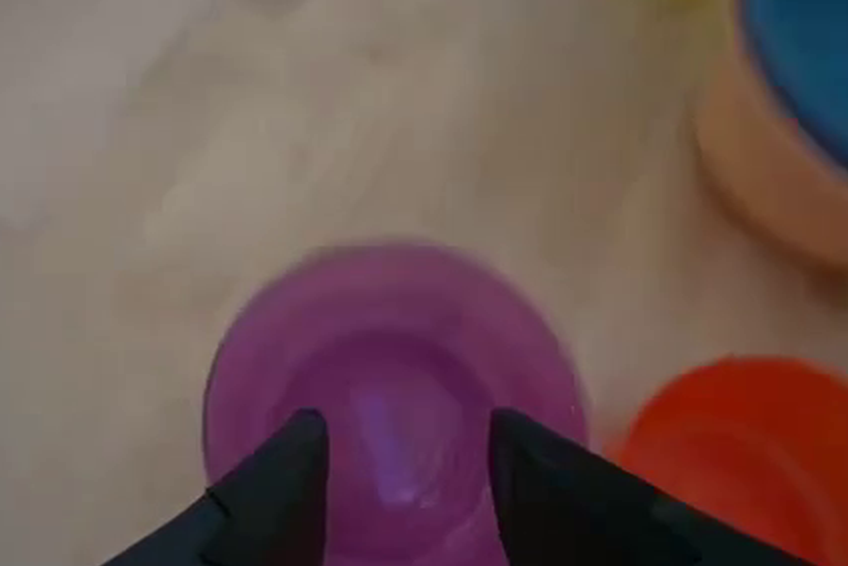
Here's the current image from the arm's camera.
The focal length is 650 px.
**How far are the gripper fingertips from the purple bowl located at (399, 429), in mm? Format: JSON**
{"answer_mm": 135}

